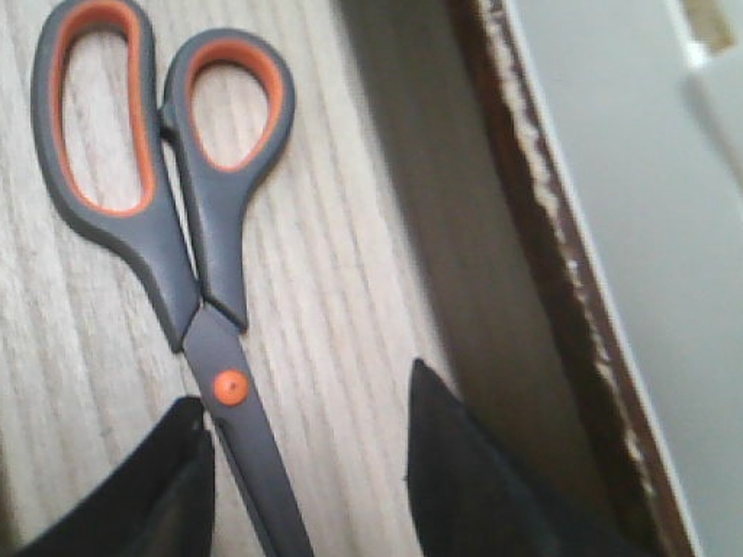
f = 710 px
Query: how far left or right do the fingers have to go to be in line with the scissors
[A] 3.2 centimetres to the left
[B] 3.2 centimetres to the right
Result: A
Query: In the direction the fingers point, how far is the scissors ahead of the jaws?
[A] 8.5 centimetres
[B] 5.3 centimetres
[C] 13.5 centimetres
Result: A
